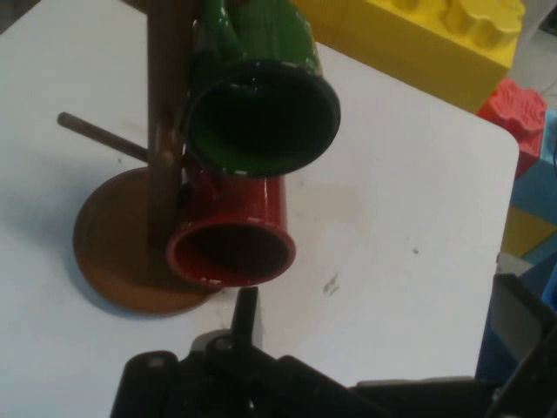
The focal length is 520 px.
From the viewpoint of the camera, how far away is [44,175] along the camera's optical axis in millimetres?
495

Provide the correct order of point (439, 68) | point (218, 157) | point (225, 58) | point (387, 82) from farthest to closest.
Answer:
point (439, 68)
point (387, 82)
point (218, 157)
point (225, 58)

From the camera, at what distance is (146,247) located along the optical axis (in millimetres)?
459

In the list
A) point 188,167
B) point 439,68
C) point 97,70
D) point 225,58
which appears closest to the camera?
point 225,58

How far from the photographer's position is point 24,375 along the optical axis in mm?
408

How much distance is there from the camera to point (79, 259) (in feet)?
1.448

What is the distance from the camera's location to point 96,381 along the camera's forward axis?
0.417 meters

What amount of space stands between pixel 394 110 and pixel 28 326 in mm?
461

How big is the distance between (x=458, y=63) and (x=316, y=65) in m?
0.779

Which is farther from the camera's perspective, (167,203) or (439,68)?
(439,68)

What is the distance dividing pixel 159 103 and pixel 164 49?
0.038 meters

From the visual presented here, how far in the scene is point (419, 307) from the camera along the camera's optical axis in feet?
1.667

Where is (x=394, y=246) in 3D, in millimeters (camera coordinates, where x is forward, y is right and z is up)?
(540, 118, -39)

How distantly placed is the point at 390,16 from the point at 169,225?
713mm

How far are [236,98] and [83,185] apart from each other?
0.226 metres

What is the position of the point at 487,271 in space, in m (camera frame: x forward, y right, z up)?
(0.549, 0.216, -0.065)

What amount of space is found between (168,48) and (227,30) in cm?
3.6

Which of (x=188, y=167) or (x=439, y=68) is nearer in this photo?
(x=188, y=167)

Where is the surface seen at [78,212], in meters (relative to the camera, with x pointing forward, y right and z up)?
(0.477, -0.180, -0.003)

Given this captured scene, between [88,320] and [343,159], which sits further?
[343,159]

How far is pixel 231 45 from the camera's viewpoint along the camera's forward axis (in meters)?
0.266

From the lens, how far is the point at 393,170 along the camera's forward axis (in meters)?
0.596

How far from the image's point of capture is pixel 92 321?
438 millimetres
